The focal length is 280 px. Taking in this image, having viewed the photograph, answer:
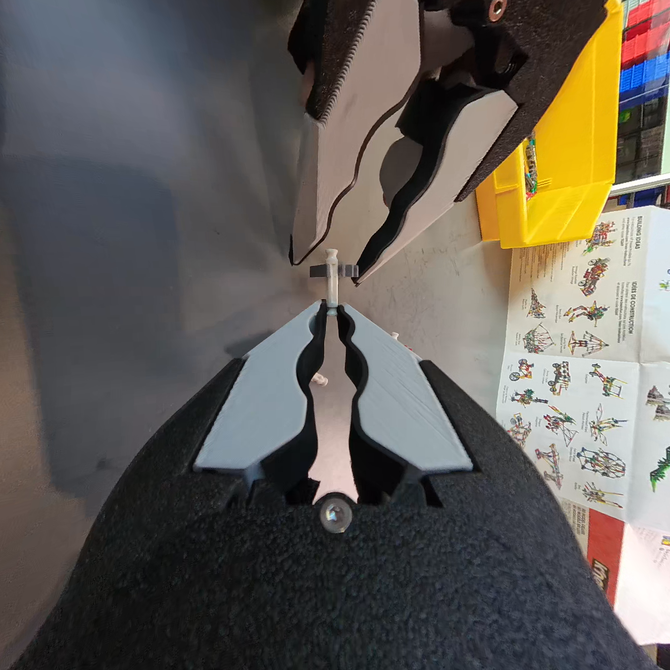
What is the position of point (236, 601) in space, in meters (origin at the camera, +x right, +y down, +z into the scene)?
(-0.015, 0.040, 0.042)

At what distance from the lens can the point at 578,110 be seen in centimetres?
42.0

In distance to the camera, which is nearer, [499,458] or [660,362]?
[499,458]

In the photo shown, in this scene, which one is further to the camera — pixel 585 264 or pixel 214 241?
pixel 585 264

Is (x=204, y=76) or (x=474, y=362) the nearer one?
(x=204, y=76)

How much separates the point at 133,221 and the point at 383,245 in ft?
0.36

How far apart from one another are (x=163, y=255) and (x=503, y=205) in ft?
1.09

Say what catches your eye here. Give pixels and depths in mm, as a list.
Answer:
- grey toothed connector (333, 271): 140 mm
- yellow bin (565, 163): 457 mm
- red box (598, 551): 352 mm

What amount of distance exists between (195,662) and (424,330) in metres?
0.26

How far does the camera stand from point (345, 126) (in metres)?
0.10

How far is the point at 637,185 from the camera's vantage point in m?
2.94

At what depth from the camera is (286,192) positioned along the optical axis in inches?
6.20

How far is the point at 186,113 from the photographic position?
0.398ft

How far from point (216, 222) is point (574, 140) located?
58.3 cm

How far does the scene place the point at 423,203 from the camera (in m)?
0.13

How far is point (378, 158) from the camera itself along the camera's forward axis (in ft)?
0.69

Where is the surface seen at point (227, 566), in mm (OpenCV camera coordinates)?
(-17, 37, 45)

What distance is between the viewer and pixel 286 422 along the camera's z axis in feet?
0.24
